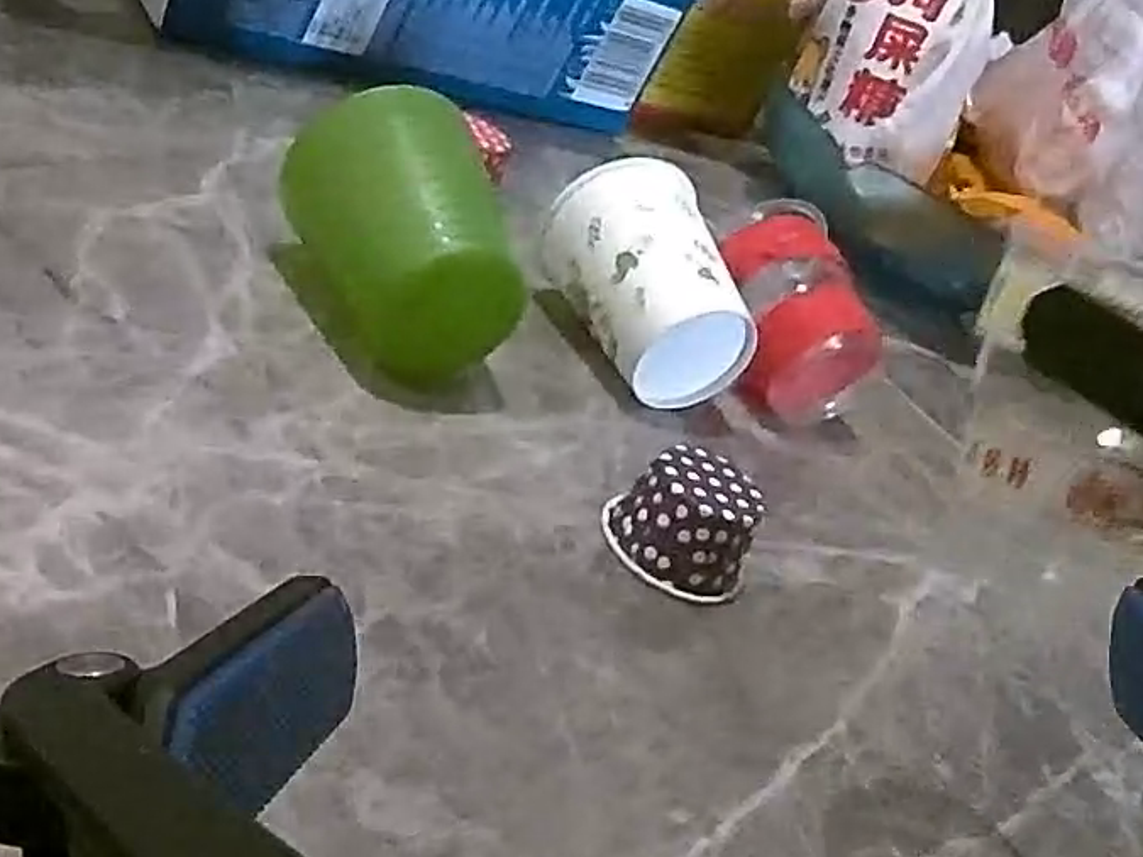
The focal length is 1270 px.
Prompt: If a crop box centered on the red cup seen at <808, 315> were slid until it was centered on the green cup seen at <402, 231>, would it slide right or left?
A) left
B) right
Response: A

Prompt: If the photo were rotated 180 degrees, which side of the white patterned paper cup seen at <656, 281> would the green cup seen at <402, 231> be on, left or right?
A) left
B) right
Response: B

